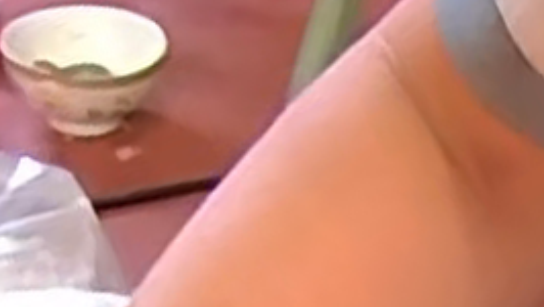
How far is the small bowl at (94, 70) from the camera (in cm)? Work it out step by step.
Opposite edges: (0, 51), (169, 51)
Actual size ≈ 11.4 cm
Size in pixels = 169 - 0 = 169 px
Focal length ≈ 1480 px
Depth = focal length * actual size / size in pixels = 1480 * 11.4 / 169 = 99.8 cm
